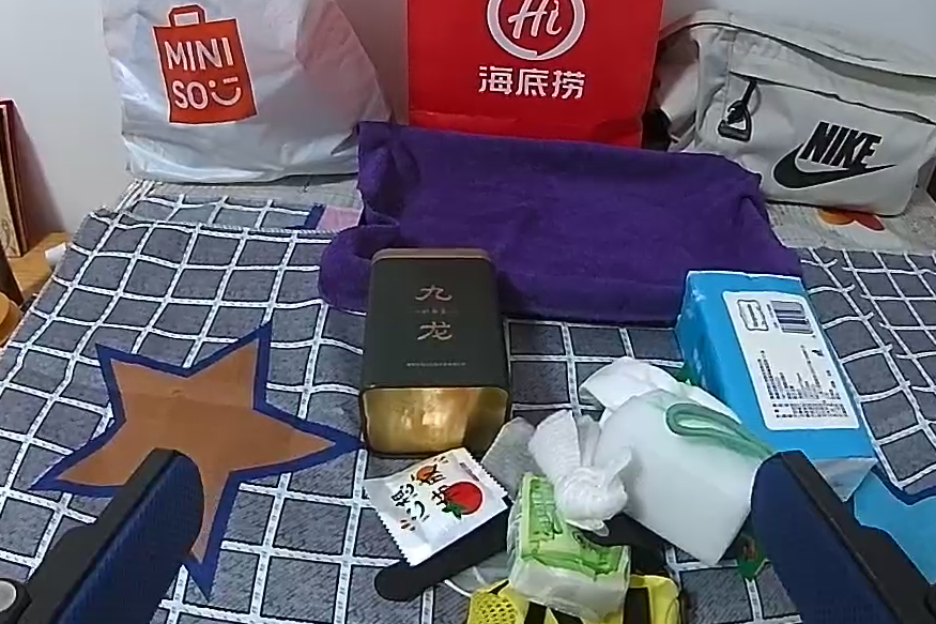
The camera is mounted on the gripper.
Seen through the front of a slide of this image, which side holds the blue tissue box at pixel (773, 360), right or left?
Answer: Right.
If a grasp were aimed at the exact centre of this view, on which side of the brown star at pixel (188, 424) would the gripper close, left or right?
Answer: Right.
